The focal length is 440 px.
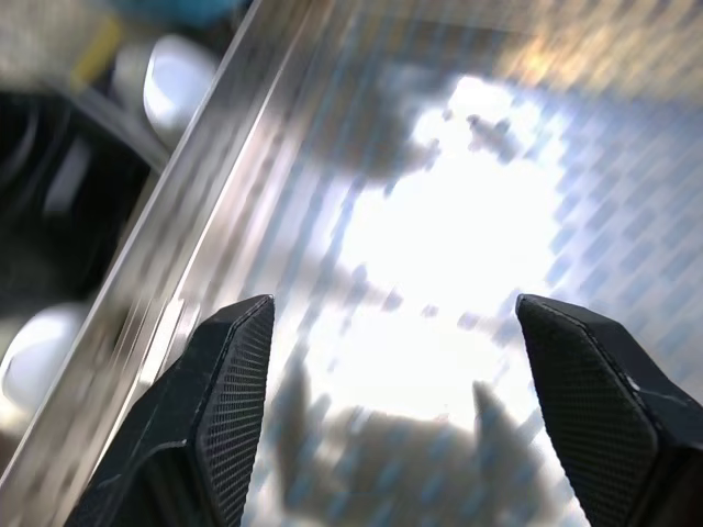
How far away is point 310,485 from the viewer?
13.6 cm

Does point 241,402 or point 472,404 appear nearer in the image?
point 241,402

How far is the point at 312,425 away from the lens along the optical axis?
14.3cm

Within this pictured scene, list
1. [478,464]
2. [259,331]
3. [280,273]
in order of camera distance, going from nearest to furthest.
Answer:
1. [259,331]
2. [478,464]
3. [280,273]

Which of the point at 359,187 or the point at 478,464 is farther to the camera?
the point at 359,187

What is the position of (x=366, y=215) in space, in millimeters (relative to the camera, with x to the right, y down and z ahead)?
(9, -19, 172)

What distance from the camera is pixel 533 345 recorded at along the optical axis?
9.6 cm

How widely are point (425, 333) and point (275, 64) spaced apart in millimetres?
145

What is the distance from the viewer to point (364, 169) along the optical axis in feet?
0.593

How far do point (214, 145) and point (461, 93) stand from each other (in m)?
0.111

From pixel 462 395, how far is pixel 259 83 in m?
0.161

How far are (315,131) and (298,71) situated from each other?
36 millimetres

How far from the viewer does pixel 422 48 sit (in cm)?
20.0

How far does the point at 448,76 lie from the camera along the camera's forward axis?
7.61 inches

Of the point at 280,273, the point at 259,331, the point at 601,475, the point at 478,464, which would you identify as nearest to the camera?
the point at 601,475

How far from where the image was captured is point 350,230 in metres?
0.170

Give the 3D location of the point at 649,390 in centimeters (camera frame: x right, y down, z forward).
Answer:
(4.5, 1.9, 6.2)

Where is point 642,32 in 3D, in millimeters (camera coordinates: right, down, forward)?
(135, -105, 189)

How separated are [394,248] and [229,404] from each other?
10.7 centimetres

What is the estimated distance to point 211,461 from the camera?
62 mm

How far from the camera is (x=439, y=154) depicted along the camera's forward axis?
0.588 feet

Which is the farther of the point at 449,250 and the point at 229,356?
the point at 449,250

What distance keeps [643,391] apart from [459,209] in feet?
0.374
